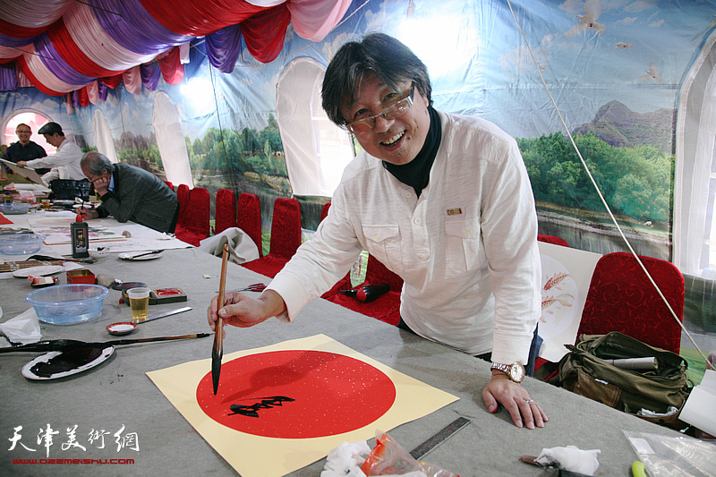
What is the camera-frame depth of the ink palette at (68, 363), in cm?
105.3
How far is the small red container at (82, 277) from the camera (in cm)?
171.7
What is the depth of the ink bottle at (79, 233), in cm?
230.1
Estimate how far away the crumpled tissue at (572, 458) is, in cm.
68.6
